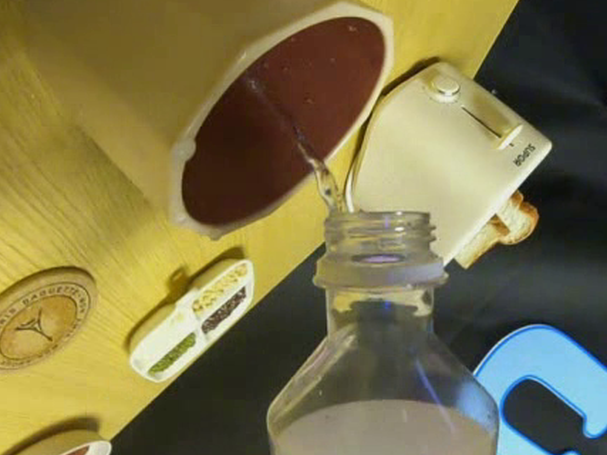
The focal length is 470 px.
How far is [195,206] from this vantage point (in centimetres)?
11.1

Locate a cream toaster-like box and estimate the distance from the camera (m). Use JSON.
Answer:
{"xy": [454, 154], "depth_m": 0.425}

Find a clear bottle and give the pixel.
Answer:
[383, 450]

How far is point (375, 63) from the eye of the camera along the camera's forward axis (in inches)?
5.07

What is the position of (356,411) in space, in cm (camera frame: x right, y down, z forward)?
(1.1, 4.8, 9.8)

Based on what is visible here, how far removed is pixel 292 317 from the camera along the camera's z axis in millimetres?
734

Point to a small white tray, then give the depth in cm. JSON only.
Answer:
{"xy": [192, 319], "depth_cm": 41.5}

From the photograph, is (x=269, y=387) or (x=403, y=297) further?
(x=269, y=387)

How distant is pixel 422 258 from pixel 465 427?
0.047 metres

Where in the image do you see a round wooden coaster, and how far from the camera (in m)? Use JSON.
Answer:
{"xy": [33, 319], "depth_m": 0.235}

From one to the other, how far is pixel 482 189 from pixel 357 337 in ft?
1.164

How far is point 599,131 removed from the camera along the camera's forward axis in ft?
3.188

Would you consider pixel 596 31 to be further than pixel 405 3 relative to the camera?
Yes

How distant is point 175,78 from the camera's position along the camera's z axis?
82 mm

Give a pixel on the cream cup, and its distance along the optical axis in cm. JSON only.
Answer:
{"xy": [212, 81], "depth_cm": 7.9}

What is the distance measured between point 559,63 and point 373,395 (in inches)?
46.96

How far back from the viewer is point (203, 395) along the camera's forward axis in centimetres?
66.7

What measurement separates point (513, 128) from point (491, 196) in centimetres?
8.6

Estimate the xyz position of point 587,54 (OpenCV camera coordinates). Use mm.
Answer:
(645, -500, 893)

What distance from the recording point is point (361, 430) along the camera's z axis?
95 millimetres

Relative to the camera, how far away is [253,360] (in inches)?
27.47

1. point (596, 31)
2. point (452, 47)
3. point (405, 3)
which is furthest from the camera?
point (596, 31)
